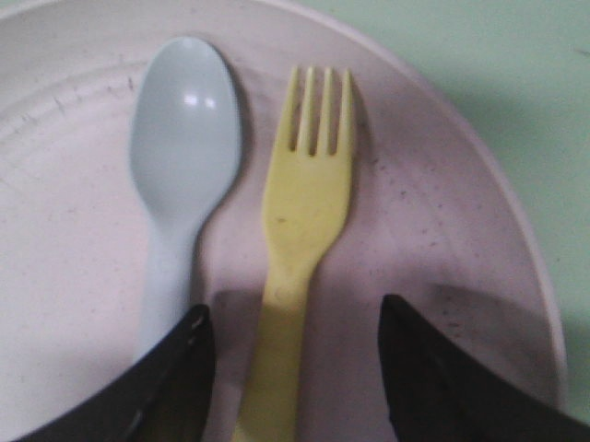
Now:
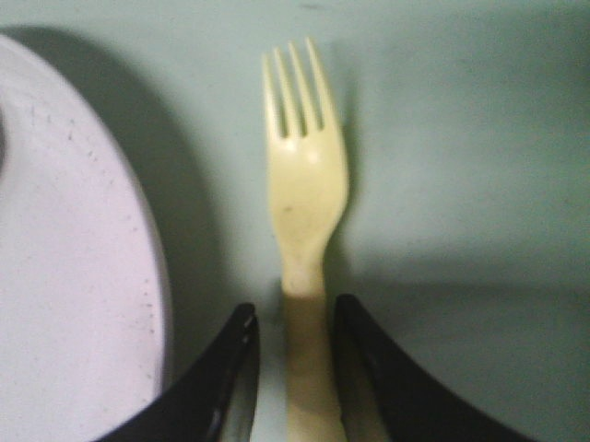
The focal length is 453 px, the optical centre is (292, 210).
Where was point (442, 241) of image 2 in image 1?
out of view
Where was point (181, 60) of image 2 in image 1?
[462, 78]
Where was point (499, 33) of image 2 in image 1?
out of view
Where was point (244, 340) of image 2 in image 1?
on the gripper
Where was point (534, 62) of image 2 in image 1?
out of view
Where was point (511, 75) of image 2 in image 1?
out of view
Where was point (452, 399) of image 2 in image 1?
on the gripper
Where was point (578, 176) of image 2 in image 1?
out of view
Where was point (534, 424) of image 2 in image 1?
out of view
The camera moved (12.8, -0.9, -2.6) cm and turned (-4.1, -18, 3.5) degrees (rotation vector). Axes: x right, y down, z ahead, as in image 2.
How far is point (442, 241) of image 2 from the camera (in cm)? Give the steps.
Match in image 1: out of view, so can't triangulate
Estimated depth ≈ 11.9 cm
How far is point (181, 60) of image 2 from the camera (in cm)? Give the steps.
Match in image 1: (462, 78)
Lens distortion: small
Without the rotation = (462, 78) rotated by (4.1, 18, -3.5) degrees = (649, -6)
Shift in x = 649 - 181 = 468 px
Pixels from centre = 649 - 292 = 357 px
Depth = (focal length * move right - pixels from centre * move ahead) / shift = (453 * 12.8 - 357 * (-2.6)) / 468 = (5798.4 - (-928.2)) / 468 = 6726.6 / 468 = 14.4 cm
